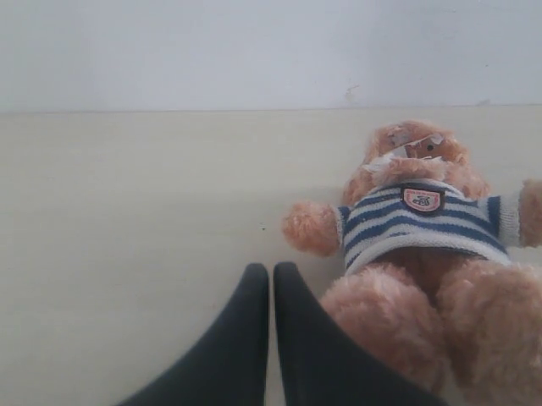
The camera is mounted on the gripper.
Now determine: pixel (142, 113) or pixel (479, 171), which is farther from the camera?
Pixel (142, 113)
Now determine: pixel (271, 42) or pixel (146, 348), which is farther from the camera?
Pixel (271, 42)
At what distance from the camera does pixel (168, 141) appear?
23.3 inches
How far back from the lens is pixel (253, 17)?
23.2 inches
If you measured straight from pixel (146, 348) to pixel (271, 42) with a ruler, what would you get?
17.9 inches
